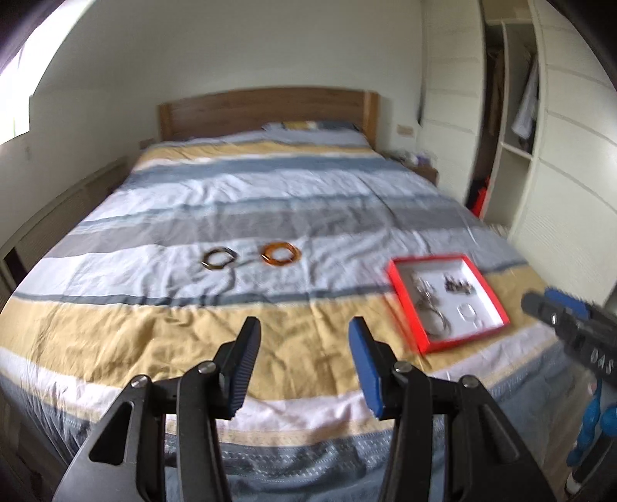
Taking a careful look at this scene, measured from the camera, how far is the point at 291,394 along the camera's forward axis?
269 mm

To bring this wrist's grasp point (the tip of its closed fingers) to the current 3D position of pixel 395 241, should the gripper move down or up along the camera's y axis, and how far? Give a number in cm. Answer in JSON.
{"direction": "up", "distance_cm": 8.1}

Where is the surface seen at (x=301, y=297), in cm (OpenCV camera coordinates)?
(-0.7, 6.7, 41.7)

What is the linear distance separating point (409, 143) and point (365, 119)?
53.9 cm

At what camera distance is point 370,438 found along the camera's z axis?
0.723 ft

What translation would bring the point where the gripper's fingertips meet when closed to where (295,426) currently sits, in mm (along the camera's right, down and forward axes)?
(-11, 157, 94)

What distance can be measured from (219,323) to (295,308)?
0.426ft

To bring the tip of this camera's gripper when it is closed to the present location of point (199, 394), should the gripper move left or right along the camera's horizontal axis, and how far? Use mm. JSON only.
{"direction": "left", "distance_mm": 33}

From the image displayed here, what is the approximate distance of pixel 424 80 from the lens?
1504 mm

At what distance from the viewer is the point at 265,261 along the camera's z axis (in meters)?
0.497

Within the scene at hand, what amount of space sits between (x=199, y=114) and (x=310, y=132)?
3.033 ft

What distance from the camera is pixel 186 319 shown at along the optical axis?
35.9cm

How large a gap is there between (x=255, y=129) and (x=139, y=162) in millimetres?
935

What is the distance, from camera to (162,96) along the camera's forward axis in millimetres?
1365

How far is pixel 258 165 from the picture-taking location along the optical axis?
3.647ft

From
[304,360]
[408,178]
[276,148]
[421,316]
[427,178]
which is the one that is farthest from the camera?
[427,178]

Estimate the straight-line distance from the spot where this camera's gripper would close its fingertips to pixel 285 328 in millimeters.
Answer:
242

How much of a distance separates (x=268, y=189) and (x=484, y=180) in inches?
64.13

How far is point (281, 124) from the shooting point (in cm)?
163.2

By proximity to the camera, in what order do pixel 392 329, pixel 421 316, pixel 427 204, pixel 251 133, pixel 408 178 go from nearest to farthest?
pixel 392 329, pixel 421 316, pixel 427 204, pixel 408 178, pixel 251 133

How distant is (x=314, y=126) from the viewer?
1.627 meters

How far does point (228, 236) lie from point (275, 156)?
0.901 metres

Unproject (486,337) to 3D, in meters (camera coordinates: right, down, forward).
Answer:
(0.330, 0.141, 0.321)

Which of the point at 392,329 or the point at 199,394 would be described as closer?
the point at 199,394

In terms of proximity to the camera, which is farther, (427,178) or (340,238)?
(427,178)

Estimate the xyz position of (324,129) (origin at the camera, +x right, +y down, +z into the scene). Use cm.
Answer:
(14.3, -97.8, 159.2)

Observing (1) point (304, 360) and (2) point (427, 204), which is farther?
(2) point (427, 204)
